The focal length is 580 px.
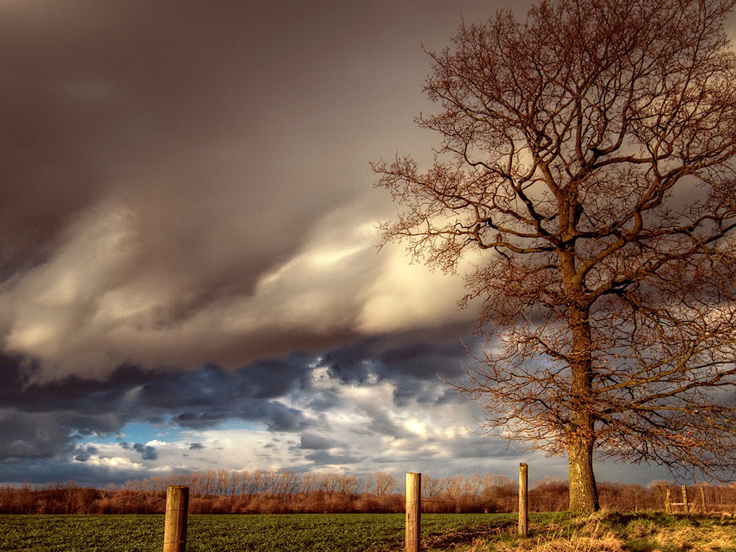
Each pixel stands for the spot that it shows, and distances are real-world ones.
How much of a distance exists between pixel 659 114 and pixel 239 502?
119 feet

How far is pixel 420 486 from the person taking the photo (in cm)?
925

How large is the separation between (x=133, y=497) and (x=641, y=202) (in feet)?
115

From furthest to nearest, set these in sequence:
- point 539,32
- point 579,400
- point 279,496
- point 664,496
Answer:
point 279,496 → point 664,496 → point 539,32 → point 579,400

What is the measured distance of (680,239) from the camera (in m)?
12.7

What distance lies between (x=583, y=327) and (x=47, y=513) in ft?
108

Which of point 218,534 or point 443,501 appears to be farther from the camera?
point 443,501

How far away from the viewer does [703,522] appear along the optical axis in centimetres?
1481

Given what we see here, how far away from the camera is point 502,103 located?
1483cm

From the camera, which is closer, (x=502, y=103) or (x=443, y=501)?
(x=502, y=103)

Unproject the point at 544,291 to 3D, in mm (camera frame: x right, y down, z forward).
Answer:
(4334, 375, 13630)

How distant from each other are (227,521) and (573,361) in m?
18.1

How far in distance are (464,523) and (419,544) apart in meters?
10.4

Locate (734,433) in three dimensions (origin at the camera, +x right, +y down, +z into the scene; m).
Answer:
(7.41, 3.17, 10.68)

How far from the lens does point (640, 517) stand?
43.9 feet

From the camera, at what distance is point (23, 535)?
16.7 meters

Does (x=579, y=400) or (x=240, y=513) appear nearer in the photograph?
(x=579, y=400)

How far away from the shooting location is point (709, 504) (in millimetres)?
31677

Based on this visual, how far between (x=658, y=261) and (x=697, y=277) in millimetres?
901

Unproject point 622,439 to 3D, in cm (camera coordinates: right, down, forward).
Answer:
(533, 342, 1133)

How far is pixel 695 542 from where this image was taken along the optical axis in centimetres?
1035

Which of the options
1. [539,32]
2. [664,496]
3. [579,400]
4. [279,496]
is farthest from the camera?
[279,496]

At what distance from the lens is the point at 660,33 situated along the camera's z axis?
43.4ft
